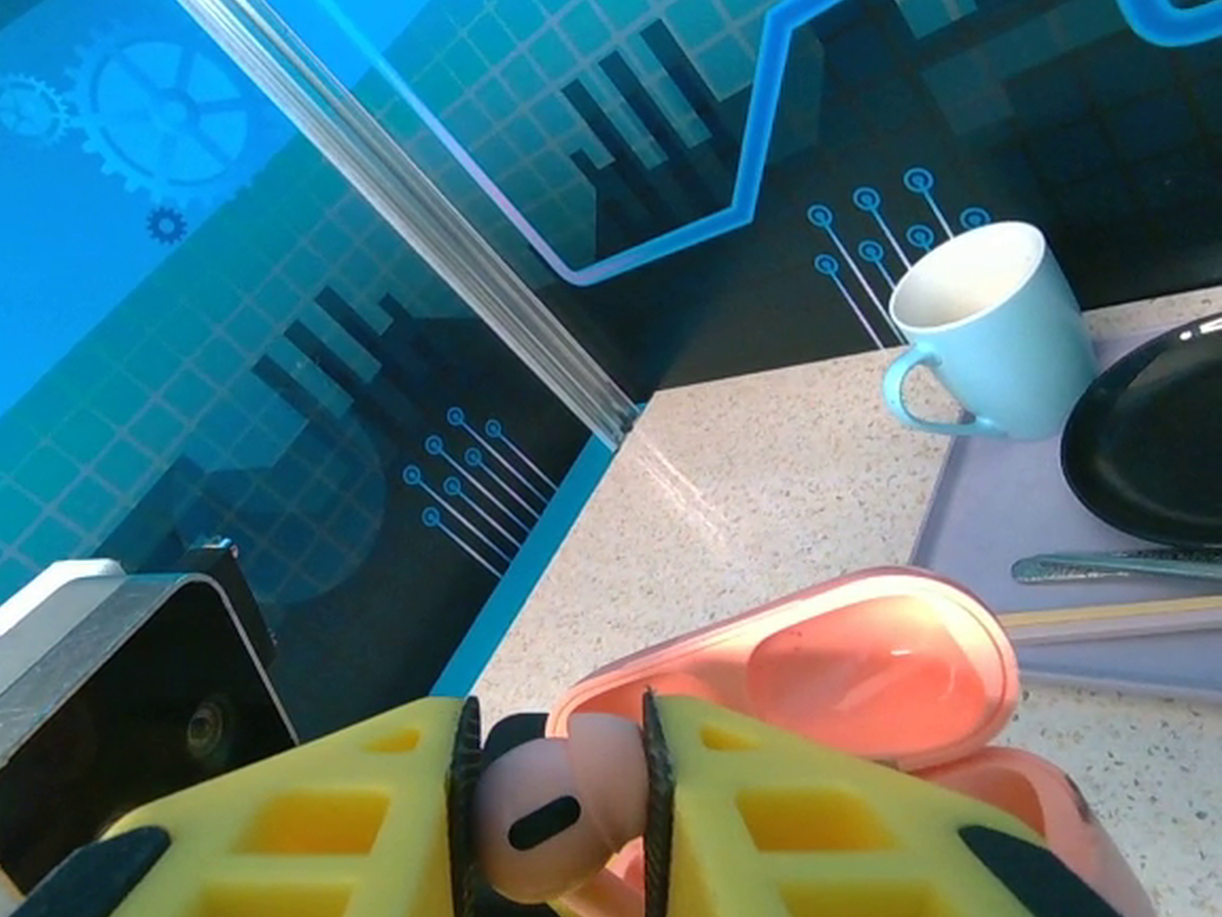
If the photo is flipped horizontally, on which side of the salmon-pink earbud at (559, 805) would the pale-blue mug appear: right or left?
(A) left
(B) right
A
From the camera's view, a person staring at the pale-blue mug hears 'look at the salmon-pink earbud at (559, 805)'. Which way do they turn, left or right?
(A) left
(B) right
A
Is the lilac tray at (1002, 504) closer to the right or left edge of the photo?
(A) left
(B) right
B
